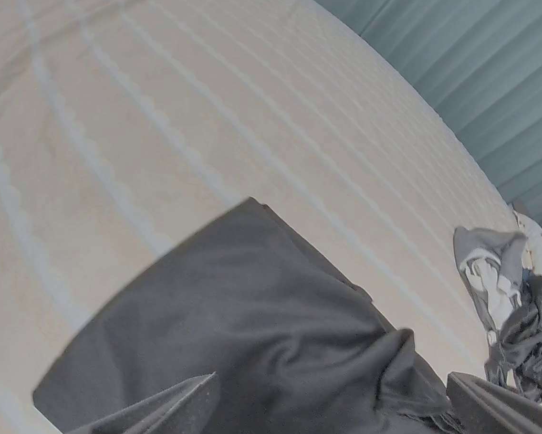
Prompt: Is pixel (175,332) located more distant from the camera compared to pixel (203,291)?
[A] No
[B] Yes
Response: A

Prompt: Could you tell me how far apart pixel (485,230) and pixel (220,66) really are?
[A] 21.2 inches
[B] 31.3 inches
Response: A

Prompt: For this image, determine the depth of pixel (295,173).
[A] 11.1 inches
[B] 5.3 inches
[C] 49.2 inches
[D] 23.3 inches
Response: A

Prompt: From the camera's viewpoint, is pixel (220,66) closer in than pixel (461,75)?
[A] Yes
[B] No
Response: A

